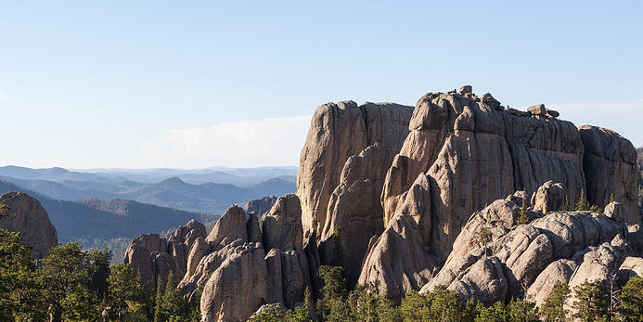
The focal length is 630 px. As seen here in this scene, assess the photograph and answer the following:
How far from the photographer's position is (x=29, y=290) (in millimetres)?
54289

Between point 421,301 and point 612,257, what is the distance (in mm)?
22385

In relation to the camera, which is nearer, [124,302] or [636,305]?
[636,305]

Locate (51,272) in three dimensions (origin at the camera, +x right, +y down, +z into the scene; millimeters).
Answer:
(-28160, 11610, 63619)

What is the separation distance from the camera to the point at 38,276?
5536 cm

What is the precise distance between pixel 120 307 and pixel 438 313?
108ft

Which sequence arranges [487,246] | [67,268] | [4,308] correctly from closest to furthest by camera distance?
[4,308] → [67,268] → [487,246]

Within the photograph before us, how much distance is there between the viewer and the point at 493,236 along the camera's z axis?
7999 cm

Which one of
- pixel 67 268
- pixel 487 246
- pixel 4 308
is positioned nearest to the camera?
pixel 4 308

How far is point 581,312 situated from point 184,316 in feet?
123

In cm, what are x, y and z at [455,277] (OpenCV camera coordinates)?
(1500, 1318, 7140)

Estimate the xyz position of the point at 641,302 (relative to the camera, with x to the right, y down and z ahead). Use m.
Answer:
(26.15, 11.64, 52.78)

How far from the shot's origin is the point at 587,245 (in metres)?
71.1

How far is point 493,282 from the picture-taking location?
218 feet

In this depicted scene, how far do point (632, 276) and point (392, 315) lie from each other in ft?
73.9

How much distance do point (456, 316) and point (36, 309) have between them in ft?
118

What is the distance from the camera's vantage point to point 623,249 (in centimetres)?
6726

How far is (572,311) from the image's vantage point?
55.6 m

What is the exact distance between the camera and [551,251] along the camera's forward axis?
6853 centimetres

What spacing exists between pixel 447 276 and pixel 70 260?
4102cm

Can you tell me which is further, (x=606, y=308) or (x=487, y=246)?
(x=487, y=246)

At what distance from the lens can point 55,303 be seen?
57.8 meters

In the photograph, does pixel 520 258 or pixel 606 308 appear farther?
pixel 520 258
